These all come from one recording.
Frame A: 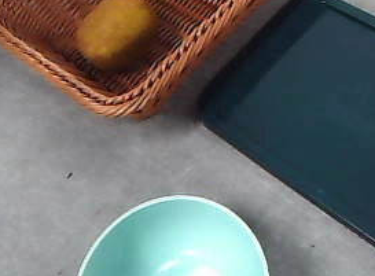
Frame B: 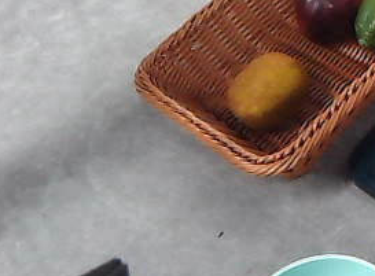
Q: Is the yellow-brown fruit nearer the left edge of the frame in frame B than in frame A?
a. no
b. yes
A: a
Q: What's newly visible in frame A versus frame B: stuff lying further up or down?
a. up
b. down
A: b
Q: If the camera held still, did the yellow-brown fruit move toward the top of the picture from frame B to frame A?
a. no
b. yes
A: b
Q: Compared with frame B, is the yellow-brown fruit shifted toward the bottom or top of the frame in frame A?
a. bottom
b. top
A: b
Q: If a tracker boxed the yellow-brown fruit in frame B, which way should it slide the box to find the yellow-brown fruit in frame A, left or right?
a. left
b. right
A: a
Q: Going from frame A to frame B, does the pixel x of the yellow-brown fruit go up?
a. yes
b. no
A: a
